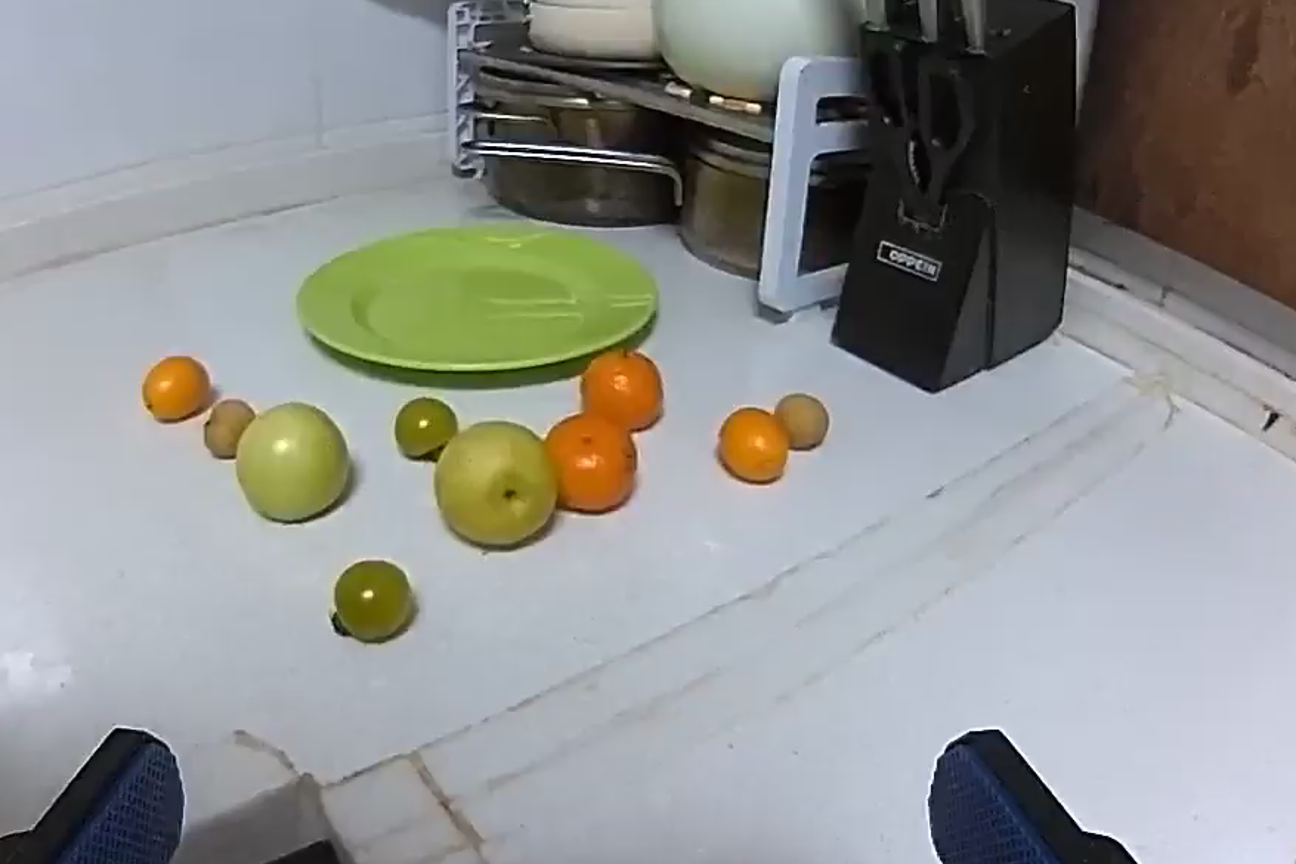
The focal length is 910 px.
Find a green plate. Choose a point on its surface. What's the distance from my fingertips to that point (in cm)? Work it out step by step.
Where the fingertips would meet: at (565, 712), depth: about 12.9 cm
Green plate: at (441, 297), depth: about 58.0 cm
Ahead = object depth - fingertip depth = 58.0 - 12.9 = 45.1 cm
Right of the fingertips: about -7.7 cm
Down from the fingertips: about -14.2 cm
Distance = sqrt(ahead^2 + right^2 + down^2) = sqrt(45.1^2 + (-7.7)^2 + (-14.2)^2) = 47.9 cm
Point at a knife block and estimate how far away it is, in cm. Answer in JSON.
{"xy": [958, 276], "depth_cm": 46.4}
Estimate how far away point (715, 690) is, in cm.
30.9
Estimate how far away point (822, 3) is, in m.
0.485
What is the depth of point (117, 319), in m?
0.567
